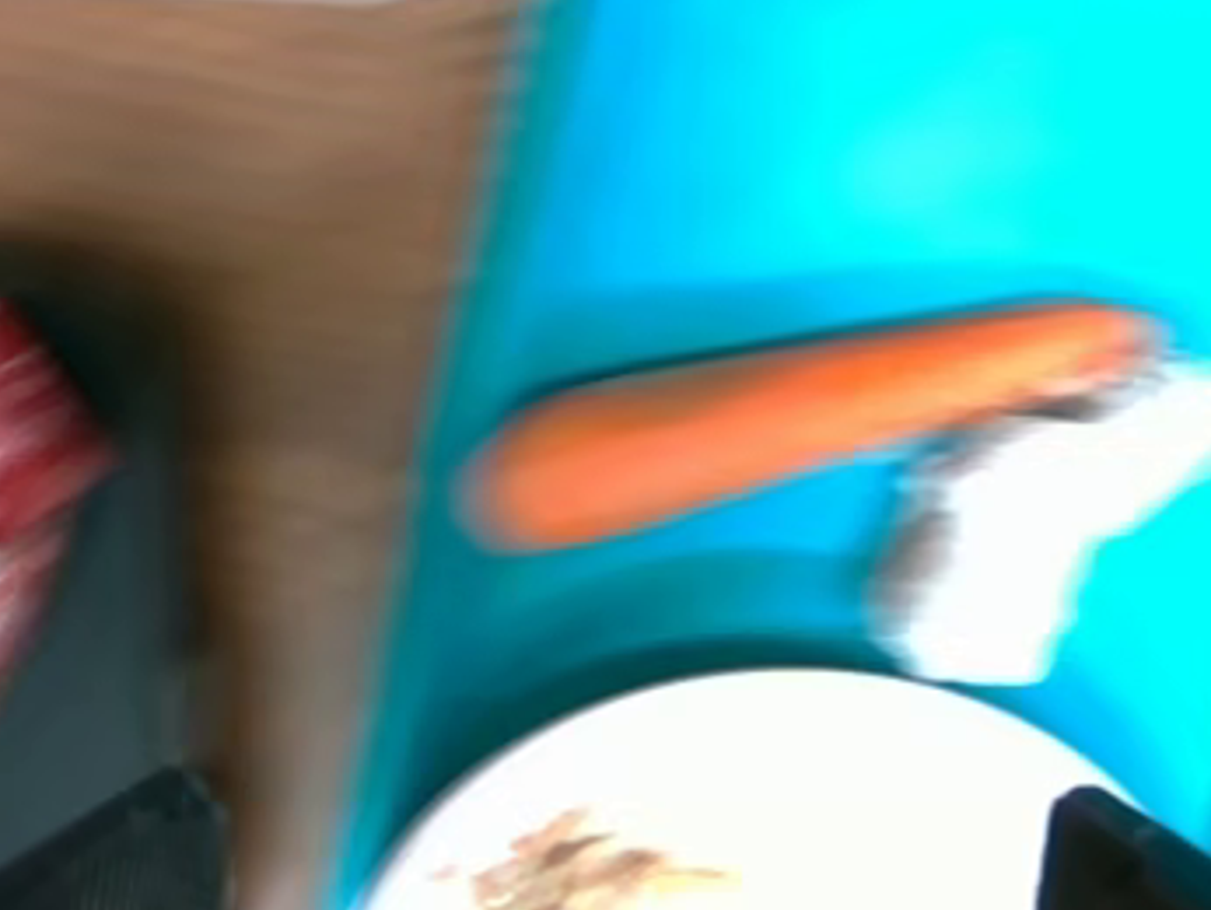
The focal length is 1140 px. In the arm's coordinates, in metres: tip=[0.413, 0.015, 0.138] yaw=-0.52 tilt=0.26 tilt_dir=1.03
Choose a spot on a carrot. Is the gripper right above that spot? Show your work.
Carrot: at (649, 442)
Going straight down, the gripper lands at: (624, 495)
Error right in the image ≈ 0.005 m
Error up in the image ≈ 0.010 m
Image right, in the arm's axes = (cos(yaw), sin(yaw)) = (cos(-0.52), sin(-0.52)) = (0.868, -0.497)
Image up, in the arm's axes = (-sin(yaw), cos(yaw)) = (0.497, 0.868)
Move = error right × image right + error up × image up = 0.005 × (0.868, -0.497) + 0.010 × (0.497, 0.868) = (0.009, 0.006) m
Goal = tip + move = (0.413, 0.015) + (0.009, 0.006) = (0.422, 0.021) m
Distance to move = √(0.009² + 0.006²) = 0.011 m
Lined up (within 0.02 m)? 0.011 < 0.02, so yes
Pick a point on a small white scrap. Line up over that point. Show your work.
Small white scrap: at (1037, 488)
Going straight down, the gripper lands at: (624, 495)
Error right in the image ≈ 0.079 m
Error up in the image ≈ -0.001 m
Image right, in the arm's axes = (cos(yaw), sin(yaw)) = (cos(-0.52), sin(-0.52)) = (0.868, -0.497)
Image up, in the arm's axes = (-sin(yaw), cos(yaw)) = (0.497, 0.868)
Move = error right × image right + error up × image up = 0.079 × (0.868, -0.497) + (-0.001) × (0.497, 0.868) = (0.068, -0.040) m
Goal = tip + move = (0.413, 0.015) + (0.068, -0.040) = (0.481, -0.025) m
Distance to move = √(0.068² + (-0.040)²) = 0.079 m
Lined up before the move (within 0.02 m)? 0.079 ≥ 0.02, so no
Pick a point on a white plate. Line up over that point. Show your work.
White plate: at (845, 785)
Going straight down, the gripper lands at: (624, 495)
Error right in the image ≈ 0.046 m
Error up in the image ≈ -0.067 m
Image right, in the arm's axes = (cos(yaw), sin(yaw)) = (cos(-0.52), sin(-0.52)) = (0.868, -0.497)
Image up, in the arm's axes = (-sin(yaw), cos(yaw)) = (0.497, 0.868)
Move = error right × image right + error up × image up = 0.046 × (0.868, -0.497) + (-0.067) × (0.497, 0.868) = (0.007, -0.081) m
Goal = tip + move = (0.413, 0.015) + (0.007, -0.081) = (0.420, -0.066) m
Distance to move = √(0.007² + (-0.081)²) = 0.081 m
Lined up before the move (within 0.02 m)? 0.081 ≥ 0.02, so no
